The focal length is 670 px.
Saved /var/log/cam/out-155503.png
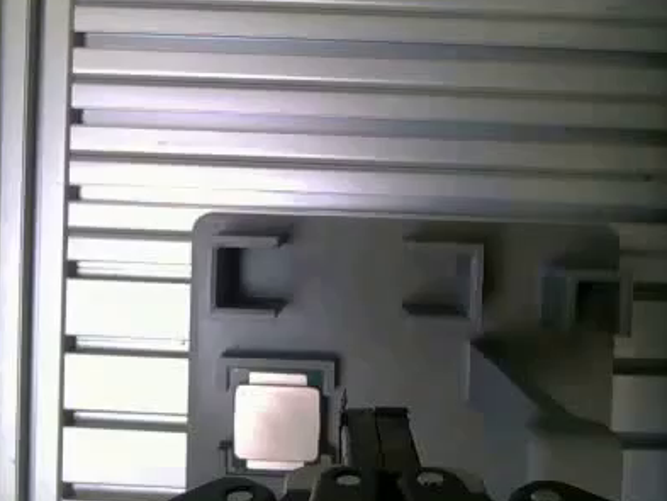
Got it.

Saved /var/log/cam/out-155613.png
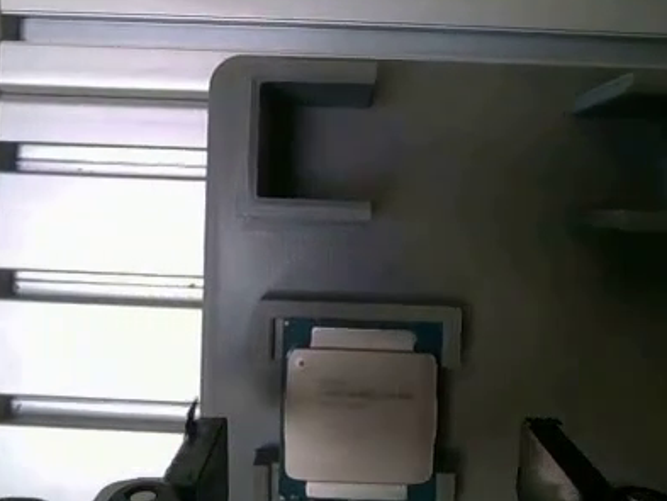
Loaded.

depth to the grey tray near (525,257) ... 0.200 metres
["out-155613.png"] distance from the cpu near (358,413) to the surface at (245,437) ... 0.038 metres
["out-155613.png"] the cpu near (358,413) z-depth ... 0.188 metres
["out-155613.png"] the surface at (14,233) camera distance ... 0.207 metres
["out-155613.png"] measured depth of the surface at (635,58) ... 0.205 metres
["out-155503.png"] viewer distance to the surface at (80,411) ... 0.359 metres
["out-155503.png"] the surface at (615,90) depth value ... 0.343 metres
